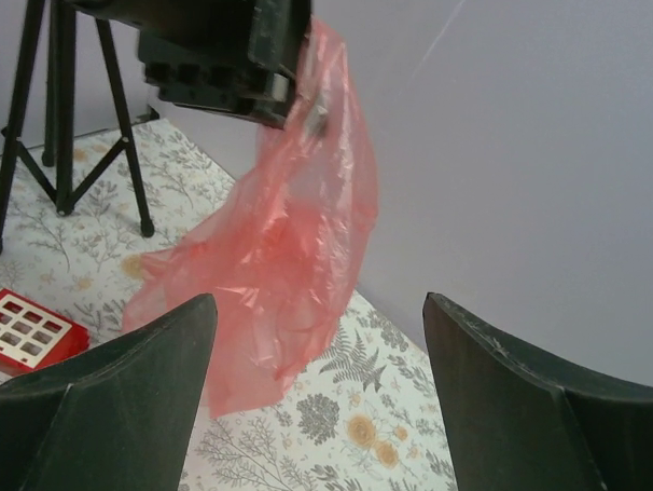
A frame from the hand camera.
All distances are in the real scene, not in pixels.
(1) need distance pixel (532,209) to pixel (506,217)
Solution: 3.1cm.
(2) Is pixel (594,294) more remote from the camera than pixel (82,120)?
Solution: No.
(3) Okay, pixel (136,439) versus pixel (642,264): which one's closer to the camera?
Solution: Pixel (136,439).
